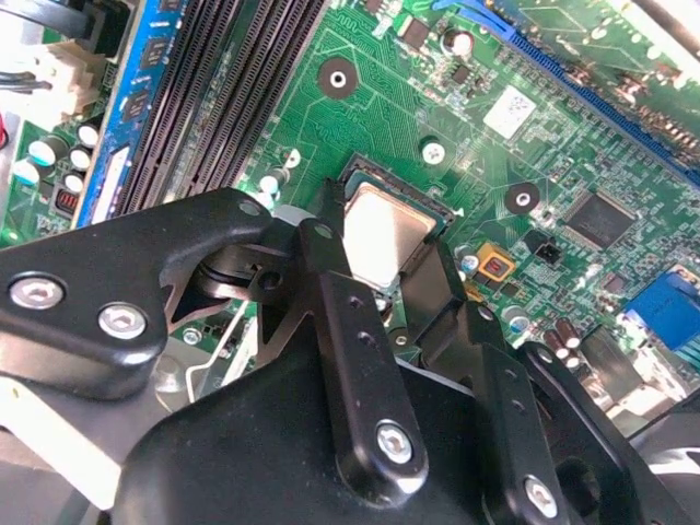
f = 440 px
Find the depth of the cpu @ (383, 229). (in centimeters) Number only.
14.9
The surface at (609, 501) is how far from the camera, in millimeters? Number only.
92
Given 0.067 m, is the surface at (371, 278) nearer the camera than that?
no
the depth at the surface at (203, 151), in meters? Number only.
0.140
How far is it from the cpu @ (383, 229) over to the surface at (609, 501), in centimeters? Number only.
9.6
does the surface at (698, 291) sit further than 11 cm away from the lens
yes
